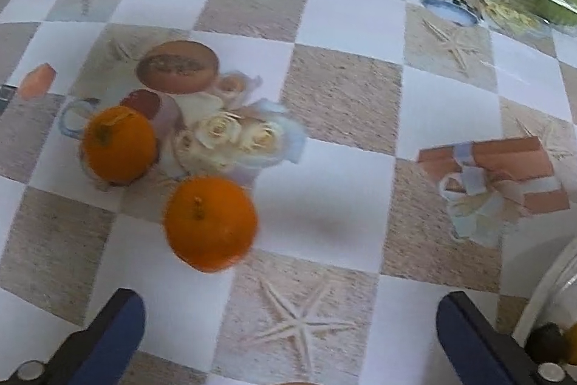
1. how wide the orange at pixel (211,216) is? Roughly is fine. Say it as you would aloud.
four centimetres
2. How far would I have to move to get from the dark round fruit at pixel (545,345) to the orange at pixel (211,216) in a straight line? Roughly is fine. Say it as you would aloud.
sixteen centimetres
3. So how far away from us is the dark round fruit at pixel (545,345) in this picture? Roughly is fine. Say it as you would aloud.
thirteen centimetres
